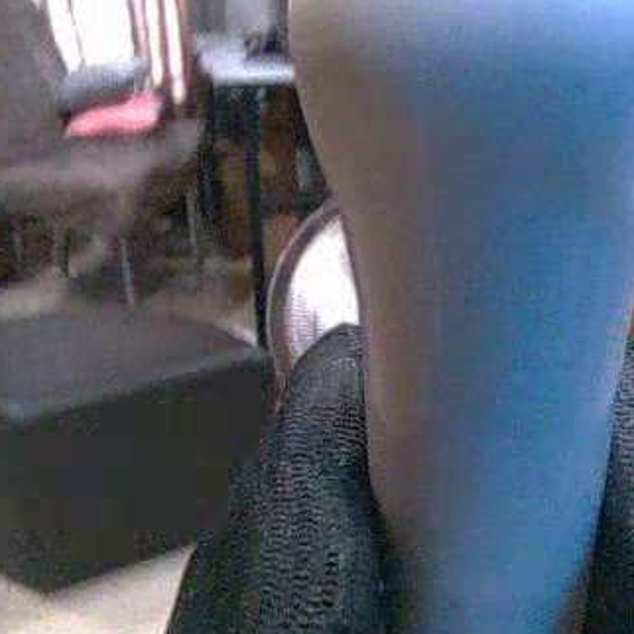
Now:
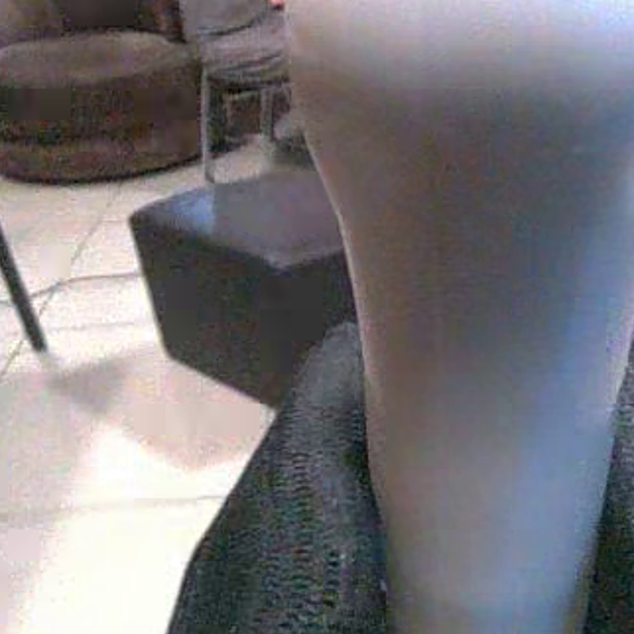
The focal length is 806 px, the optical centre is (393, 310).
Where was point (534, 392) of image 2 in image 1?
moved
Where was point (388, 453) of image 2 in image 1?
on the gripper
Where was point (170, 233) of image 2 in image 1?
out of view
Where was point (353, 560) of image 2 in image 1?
on the gripper
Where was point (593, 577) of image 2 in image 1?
on the gripper
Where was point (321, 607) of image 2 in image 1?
on the gripper
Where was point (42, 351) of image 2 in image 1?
out of view
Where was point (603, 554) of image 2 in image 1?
on the gripper
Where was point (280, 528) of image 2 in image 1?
on the gripper
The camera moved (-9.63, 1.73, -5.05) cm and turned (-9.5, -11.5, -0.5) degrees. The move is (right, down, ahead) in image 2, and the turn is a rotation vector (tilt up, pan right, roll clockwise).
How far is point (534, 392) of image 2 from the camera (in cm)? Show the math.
Same point in image 1: it moved, so can't triangulate
Estimated depth ~ 5.6 cm
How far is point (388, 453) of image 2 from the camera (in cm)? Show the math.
Same point in image 1: it moves with the camera, so can't triangulate
Estimated depth ~ 6.2 cm
